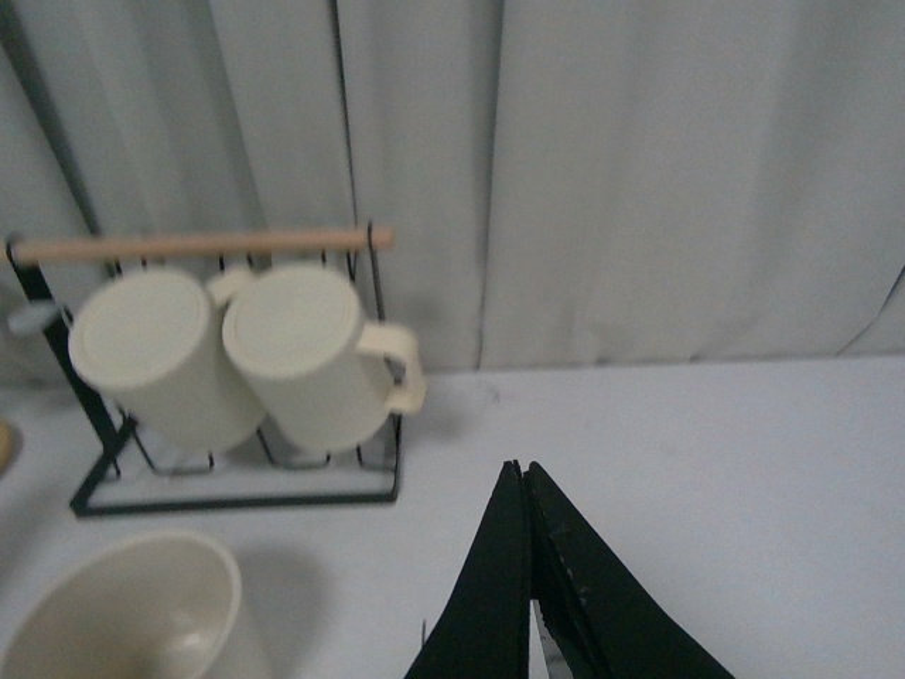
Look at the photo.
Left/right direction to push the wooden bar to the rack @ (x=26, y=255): left.
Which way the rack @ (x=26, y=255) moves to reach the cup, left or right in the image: right.
